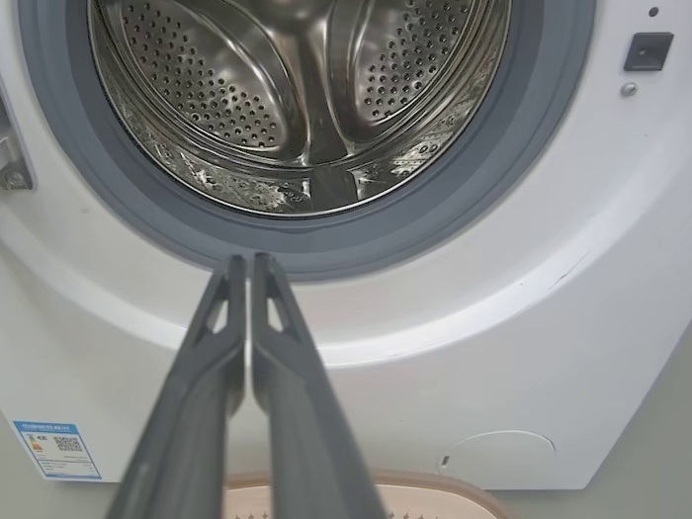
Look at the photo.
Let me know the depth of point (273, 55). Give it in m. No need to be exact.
Approximately 0.64m.
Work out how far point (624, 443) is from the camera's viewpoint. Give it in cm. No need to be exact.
Around 67cm.
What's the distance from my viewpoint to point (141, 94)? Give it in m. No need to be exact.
0.65m, roughly.
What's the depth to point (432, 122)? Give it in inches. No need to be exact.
It's roughly 27in from the lens.
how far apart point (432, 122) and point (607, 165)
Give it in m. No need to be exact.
Roughly 0.37m.
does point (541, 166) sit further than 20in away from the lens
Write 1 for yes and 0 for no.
0
